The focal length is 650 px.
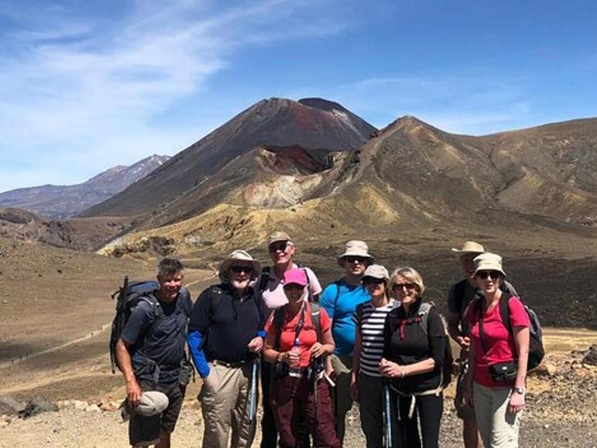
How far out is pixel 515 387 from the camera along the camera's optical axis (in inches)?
172

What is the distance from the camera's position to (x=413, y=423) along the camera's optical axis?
492cm

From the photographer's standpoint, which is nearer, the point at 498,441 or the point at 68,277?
the point at 498,441

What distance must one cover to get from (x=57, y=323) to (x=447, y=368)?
78.7ft

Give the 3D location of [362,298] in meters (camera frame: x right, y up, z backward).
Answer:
(0.53, -0.61, -5.31)

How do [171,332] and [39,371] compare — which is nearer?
[171,332]

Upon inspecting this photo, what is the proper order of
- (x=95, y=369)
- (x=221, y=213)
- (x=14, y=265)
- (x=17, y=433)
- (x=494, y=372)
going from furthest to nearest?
(x=221, y=213), (x=14, y=265), (x=95, y=369), (x=17, y=433), (x=494, y=372)

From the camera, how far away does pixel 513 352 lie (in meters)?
4.41

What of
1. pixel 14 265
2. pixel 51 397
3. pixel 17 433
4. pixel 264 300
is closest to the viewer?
pixel 264 300

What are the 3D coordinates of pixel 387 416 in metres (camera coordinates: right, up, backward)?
(0.68, -1.45, -4.87)

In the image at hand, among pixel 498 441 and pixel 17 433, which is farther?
pixel 17 433

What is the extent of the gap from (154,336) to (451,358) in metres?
2.25

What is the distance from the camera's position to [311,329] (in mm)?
5066

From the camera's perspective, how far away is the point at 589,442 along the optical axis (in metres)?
6.66

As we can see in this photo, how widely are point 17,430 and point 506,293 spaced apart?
6.43 metres

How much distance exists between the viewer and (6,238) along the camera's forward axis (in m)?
42.8

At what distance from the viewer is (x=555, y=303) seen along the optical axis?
1144 inches

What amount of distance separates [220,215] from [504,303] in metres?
67.5

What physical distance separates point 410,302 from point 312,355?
2.91ft

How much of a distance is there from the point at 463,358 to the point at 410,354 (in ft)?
2.84

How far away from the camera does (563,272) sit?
1533 inches

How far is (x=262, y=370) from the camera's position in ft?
17.9

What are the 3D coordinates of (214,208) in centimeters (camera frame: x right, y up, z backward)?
(-971, 178, -7579)
